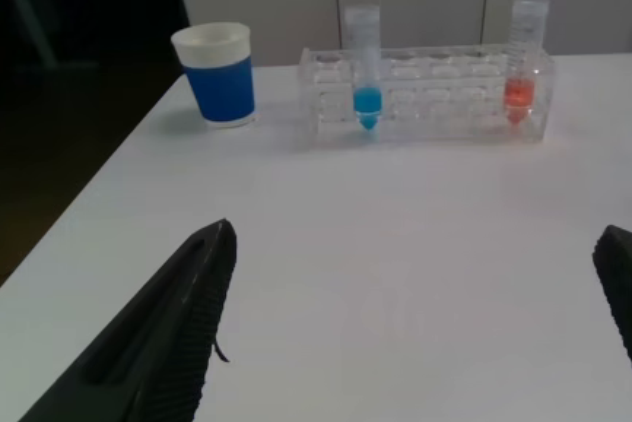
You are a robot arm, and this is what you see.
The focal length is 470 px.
1. How long would the blue-and-white paper cup at 212,44 be if I held it up to a ruler? Use m. No need to be exact.
0.11 m
2. For my lab report, what is the width of the blue-and-white paper cup at 212,44? Use m. No need to be exact.
0.06 m
